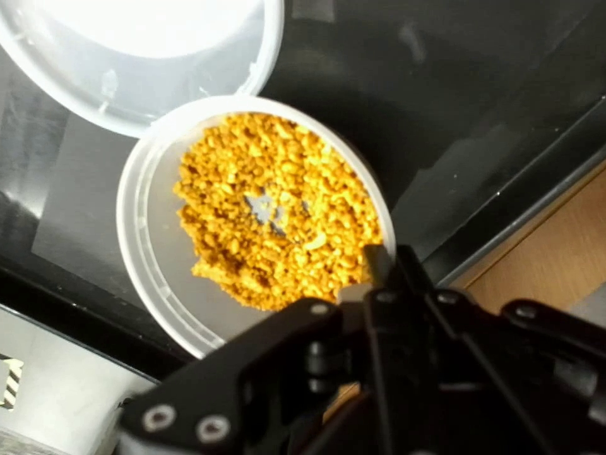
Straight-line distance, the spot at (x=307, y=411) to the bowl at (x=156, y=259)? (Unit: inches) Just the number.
4.5
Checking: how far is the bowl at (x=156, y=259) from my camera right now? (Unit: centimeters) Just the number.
20.5
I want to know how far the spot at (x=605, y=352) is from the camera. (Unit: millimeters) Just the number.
103
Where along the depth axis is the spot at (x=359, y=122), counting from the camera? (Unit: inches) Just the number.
8.3
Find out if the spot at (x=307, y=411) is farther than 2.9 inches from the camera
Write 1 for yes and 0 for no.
1
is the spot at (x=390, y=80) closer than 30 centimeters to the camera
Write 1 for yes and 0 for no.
1
